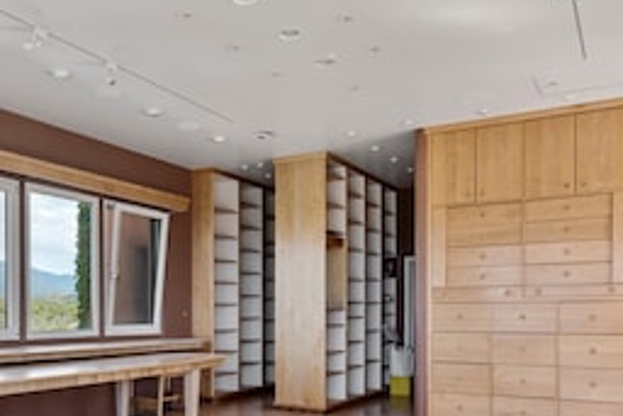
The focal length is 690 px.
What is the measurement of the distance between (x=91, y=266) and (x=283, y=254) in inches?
89.9

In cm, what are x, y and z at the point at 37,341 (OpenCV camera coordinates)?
(-274, 133, 651)

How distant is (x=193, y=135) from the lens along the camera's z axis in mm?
7559

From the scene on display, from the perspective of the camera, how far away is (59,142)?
7.04 m

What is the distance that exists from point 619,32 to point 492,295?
265cm

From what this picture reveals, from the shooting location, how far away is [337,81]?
5870mm

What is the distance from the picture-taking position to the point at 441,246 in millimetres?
7066

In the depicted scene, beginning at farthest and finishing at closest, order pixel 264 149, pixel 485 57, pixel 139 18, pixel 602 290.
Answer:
pixel 264 149 > pixel 602 290 > pixel 485 57 > pixel 139 18

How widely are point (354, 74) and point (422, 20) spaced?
1051mm

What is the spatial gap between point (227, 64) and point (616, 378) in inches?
169

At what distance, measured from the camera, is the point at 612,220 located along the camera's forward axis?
645 cm

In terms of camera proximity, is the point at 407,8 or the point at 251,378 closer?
the point at 407,8

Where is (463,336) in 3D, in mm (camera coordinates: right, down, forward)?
(1462, 1295, 6858)

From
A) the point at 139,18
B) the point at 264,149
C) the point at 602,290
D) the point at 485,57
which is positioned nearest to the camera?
the point at 139,18

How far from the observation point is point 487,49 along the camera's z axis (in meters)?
5.25

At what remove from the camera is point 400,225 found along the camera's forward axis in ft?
37.1

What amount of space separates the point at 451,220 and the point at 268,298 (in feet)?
12.9

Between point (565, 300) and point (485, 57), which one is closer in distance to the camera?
point (485, 57)

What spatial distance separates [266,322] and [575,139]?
17.1ft

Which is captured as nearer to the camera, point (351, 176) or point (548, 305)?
point (548, 305)

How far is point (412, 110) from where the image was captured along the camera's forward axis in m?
6.78

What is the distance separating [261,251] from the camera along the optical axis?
999 centimetres

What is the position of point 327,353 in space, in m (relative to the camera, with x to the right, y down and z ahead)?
(0.17, 1.76, 8.11)
